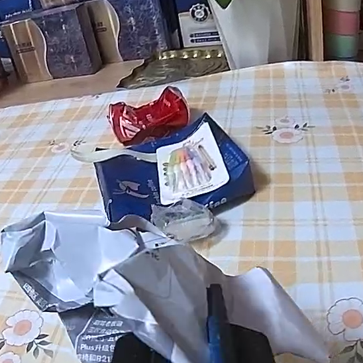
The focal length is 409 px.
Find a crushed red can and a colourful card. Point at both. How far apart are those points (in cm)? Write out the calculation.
Crushed red can: pixel (148, 117), depth ≈ 50.6 cm
Colourful card: pixel (175, 173), depth ≈ 41.0 cm
Gap in the image plane ≈ 8.6 cm
Depth gap = 50.6 − 41.0 = 9.6 cm
Total distance = √(gap in the image plane² + depth gap²) = √(8.6² + 9.6²) = 12.9 cm
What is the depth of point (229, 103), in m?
0.586
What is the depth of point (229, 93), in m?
0.612
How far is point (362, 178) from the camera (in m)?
0.406
